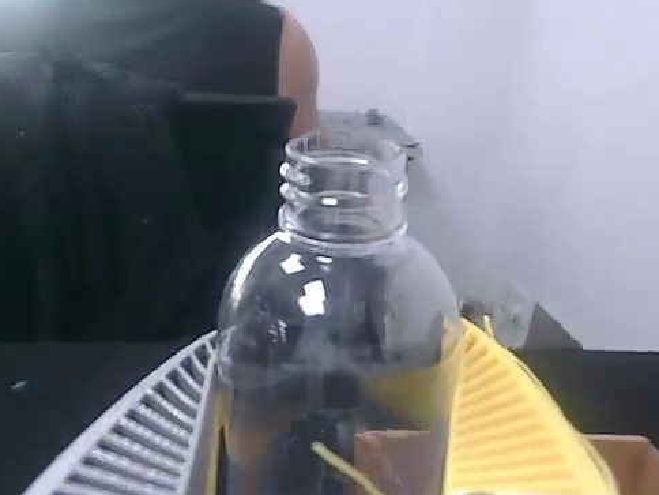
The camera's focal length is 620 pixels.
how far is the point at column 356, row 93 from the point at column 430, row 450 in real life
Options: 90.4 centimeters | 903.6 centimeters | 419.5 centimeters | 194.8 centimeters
194.8 centimeters
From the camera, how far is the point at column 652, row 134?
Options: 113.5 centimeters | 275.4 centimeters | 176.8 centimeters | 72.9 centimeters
113.5 centimeters
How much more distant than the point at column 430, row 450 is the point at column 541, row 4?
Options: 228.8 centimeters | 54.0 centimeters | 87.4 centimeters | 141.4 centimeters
141.4 centimeters
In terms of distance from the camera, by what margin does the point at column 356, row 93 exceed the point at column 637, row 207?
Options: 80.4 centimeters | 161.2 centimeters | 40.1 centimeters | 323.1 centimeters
80.4 centimeters
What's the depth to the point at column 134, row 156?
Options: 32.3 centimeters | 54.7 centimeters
54.7 centimeters
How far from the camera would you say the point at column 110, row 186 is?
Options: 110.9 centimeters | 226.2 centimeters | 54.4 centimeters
54.4 centimeters
